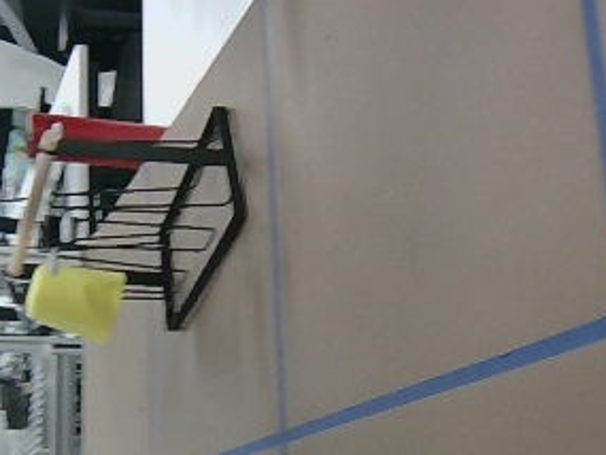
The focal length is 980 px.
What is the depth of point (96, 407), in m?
1.45
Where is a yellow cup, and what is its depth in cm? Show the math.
Pixel: (71, 298)
Endpoints: (30, 290), (117, 309)
Apparent size = sqrt((117 - 30)^2 + (309 - 290)^2) = 89 px
Physical size: about 8.7 cm
Depth = focal length * physical size / apparent size = 980 * 8.7 / 89 = 95.8 cm
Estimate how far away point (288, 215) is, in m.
0.79
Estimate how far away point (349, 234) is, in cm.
69.0
